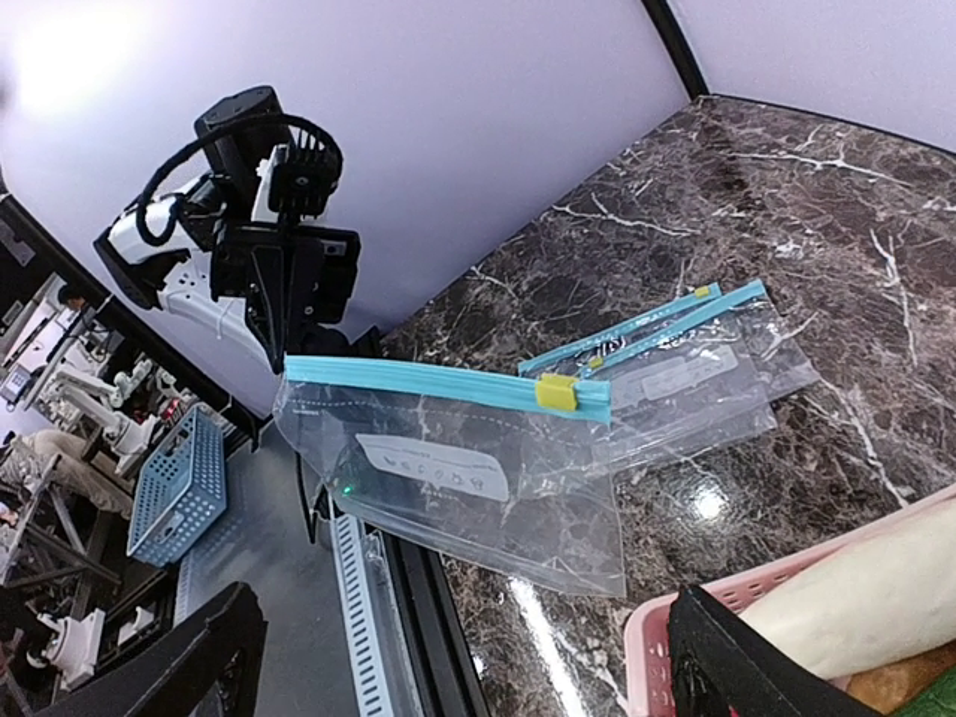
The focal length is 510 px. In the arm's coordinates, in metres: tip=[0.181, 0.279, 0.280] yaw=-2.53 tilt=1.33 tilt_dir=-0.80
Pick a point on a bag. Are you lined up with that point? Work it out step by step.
Bag: pixel (356, 414)
Going straight down, the gripper lands at: (704, 712)
Gap right in the image ≈ -0.094 m
Gap up in the image ≈ 0.136 m
Image right, in the arm's axes = (cos(yaw), sin(yaw)) = (cos(-2.53), sin(-2.53)) = (-0.819, -0.574)
Image up, in the arm's axes = (-sin(yaw), cos(yaw)) = (0.574, -0.819)
Move = gap right × image right + gap up × image up = -0.094 × (-0.819, -0.574) + 0.136 × (0.574, -0.819) = (0.155, -0.057) m
Goal = tip + move = (0.181, 0.279) + (0.155, -0.057) = (0.336, 0.222) m
Distance to move = √(0.155² + (-0.057)²) = 0.165 m
Lined up (within 0.02 m)? 0.165 ≥ 0.02, so no
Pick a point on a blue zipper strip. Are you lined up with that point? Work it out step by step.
Blue zipper strip: pixel (459, 384)
Going straight down, the gripper lands at: (704, 712)
Gap right in the image ≈ -0.024 m
Gap up in the image ≈ 0.107 m
Image right, in the arm's axes = (cos(yaw), sin(yaw)) = (cos(-2.53), sin(-2.53)) = (-0.819, -0.574)
Image up, in the arm's axes = (-sin(yaw), cos(yaw)) = (0.574, -0.819)
Move = gap right × image right + gap up × image up = -0.024 × (-0.819, -0.574) + 0.107 × (0.574, -0.819) = (0.081, -0.074) m
Goal = tip + move = (0.181, 0.279) + (0.081, -0.074) = (0.262, 0.205) m
Distance to move = √(0.081² + (-0.074)²) = 0.110 m
Lined up (within 0.02 m)? 0.110 ≥ 0.02, so no
